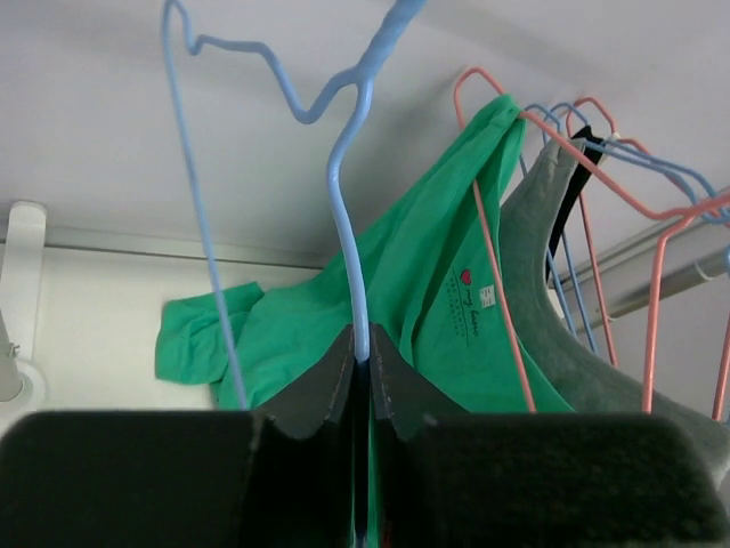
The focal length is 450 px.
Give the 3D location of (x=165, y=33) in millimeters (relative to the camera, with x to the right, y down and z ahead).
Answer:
(-140, -171, 306)

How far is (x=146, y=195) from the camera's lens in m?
0.460

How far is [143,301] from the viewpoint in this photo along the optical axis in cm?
48.1

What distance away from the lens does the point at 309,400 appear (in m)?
0.084

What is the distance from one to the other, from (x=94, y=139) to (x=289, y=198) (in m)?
0.194

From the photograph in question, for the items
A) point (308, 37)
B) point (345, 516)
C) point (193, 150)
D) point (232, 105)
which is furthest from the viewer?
point (193, 150)

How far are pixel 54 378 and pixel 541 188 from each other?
47.2cm

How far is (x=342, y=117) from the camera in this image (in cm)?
41.1

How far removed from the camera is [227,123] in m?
0.395

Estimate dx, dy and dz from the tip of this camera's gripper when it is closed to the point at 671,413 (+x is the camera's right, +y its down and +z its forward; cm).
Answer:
(19.2, 6.6, 12.7)

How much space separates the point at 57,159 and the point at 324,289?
290mm

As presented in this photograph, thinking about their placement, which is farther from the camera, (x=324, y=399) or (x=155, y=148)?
(x=155, y=148)

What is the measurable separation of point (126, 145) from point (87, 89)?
62 millimetres

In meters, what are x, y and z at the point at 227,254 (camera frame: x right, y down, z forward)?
(-0.175, -0.034, 0.559)

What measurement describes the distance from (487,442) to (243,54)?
14.56 inches

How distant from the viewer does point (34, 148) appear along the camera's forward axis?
1.251 ft

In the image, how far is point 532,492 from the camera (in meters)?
0.030

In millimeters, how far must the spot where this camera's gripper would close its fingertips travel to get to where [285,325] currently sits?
340

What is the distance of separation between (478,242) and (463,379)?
0.113m

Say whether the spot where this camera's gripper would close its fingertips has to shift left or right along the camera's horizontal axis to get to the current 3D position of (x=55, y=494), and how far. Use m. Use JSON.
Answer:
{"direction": "left", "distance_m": 0.020}

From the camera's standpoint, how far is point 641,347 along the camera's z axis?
2.591 feet

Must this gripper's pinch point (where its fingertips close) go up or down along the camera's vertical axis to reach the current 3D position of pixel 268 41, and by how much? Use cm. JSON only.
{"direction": "up", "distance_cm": 19.5}

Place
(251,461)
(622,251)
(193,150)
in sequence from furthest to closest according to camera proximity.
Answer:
(622,251)
(193,150)
(251,461)

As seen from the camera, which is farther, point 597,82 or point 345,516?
point 597,82

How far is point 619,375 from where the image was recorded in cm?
30.8

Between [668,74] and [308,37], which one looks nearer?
[308,37]

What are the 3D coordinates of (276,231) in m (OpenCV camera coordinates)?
(-0.114, -0.062, 0.561)
